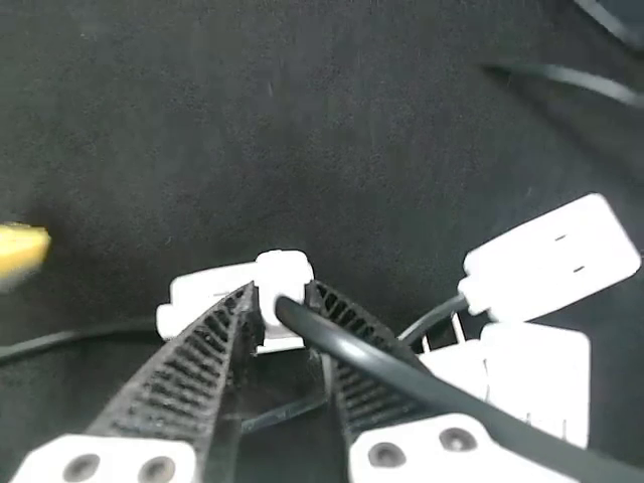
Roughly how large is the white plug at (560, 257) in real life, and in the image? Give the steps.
Physical size ≈ 5.6 cm
Opposite edges: (467, 300), (623, 229)
Size in the image = √((623 − 467)² + (300 − 229)²) = 171 px
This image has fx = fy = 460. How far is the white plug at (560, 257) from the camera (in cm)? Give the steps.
Distance = focal length × physical size / size in the image = 460 × 5.6 / 171 = 15.1 cm
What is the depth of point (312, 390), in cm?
16.5
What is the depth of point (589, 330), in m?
0.167
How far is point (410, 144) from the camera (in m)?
0.184
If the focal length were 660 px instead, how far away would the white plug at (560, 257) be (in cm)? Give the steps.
Distance = focal length × physical size / size in the image = 660 × 5.6 / 171 = 21.6 cm
